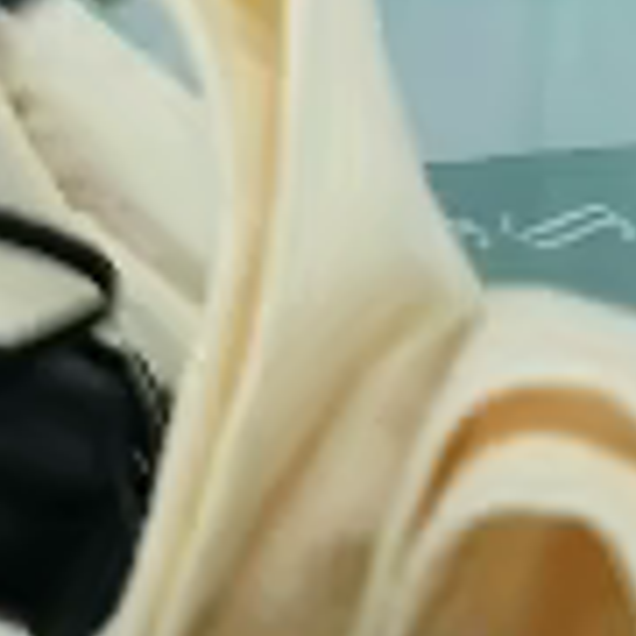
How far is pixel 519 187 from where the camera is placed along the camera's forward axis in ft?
1.422

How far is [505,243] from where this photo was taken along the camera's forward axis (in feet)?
1.415

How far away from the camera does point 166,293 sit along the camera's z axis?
17.39 inches

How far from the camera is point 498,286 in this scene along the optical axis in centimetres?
42.9

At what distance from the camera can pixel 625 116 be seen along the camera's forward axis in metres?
0.426

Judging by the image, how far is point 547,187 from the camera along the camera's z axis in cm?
43.0

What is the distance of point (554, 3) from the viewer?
44.1 cm
